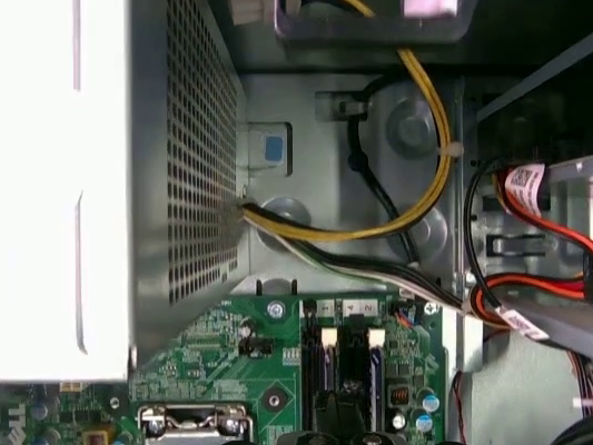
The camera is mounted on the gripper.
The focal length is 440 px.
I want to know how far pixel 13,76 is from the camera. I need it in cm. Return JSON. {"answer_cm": 6.6}
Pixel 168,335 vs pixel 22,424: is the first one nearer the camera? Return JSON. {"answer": true}
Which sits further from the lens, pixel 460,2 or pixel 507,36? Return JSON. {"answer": "pixel 507,36"}
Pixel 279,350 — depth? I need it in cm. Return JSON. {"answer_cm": 20.7}
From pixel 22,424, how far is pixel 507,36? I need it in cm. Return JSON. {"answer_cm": 27.1}
